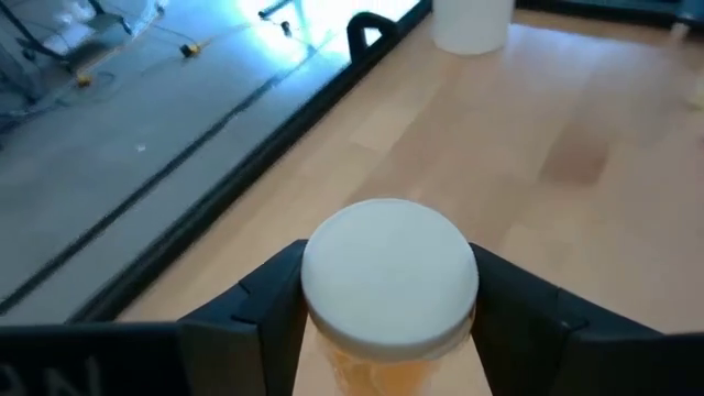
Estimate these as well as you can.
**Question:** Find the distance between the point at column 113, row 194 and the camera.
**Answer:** ~1618 millimeters

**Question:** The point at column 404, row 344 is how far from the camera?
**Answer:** ~80 millimeters

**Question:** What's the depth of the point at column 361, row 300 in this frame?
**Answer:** ~86 millimeters

